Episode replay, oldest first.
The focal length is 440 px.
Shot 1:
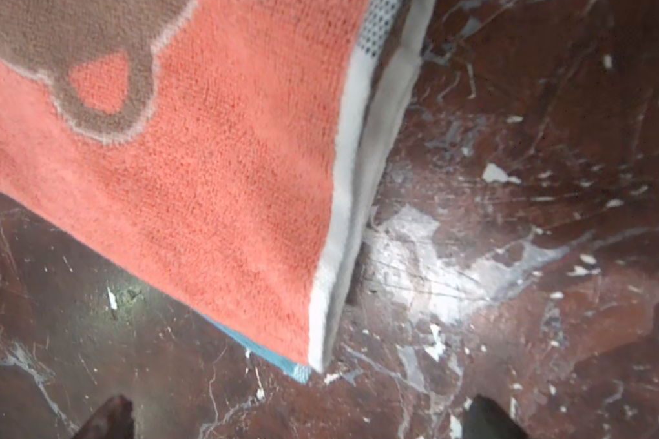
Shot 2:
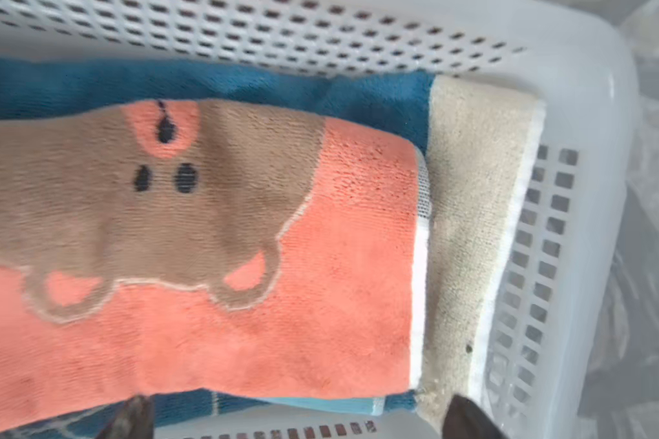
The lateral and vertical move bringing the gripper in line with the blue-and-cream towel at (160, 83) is 6.0 centimetres to the left and 2.8 centimetres up.
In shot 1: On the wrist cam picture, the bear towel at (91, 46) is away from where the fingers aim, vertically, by 5.8 centimetres up.
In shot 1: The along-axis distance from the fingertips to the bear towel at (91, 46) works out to 7.3 centimetres.
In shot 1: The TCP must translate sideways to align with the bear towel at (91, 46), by 6.0 centimetres to the left.
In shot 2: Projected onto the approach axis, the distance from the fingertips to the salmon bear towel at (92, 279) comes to 8.4 centimetres.
